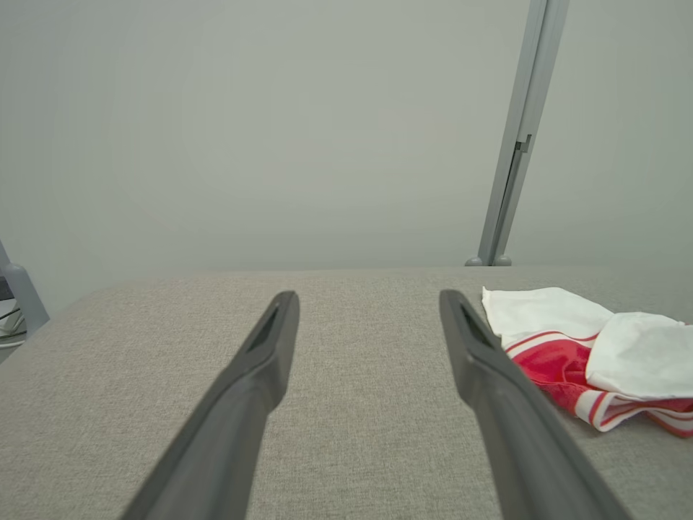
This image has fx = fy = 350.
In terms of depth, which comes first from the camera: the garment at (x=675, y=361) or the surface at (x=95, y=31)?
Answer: That's the garment at (x=675, y=361).
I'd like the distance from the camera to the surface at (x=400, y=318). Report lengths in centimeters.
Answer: Its depth is about 35.3 centimeters.
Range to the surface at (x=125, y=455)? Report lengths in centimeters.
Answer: 22.9 centimeters, roughly.
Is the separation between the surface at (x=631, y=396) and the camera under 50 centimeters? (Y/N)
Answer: Y
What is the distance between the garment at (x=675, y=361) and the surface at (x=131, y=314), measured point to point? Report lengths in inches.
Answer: I'd say 18.9 inches.
